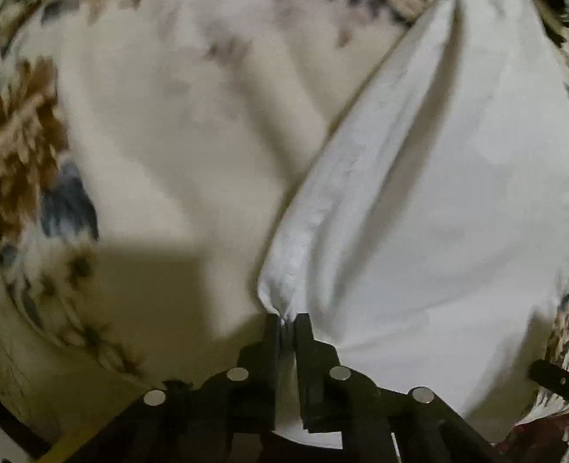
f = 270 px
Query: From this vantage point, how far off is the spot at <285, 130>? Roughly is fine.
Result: 9 centimeters
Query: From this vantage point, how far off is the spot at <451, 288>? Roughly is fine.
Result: 11 centimeters
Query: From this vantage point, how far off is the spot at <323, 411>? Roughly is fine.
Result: 6 centimeters
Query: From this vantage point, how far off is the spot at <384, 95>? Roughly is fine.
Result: 9 centimeters
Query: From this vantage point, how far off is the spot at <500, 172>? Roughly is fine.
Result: 10 centimeters
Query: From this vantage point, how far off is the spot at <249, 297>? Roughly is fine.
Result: 11 centimeters
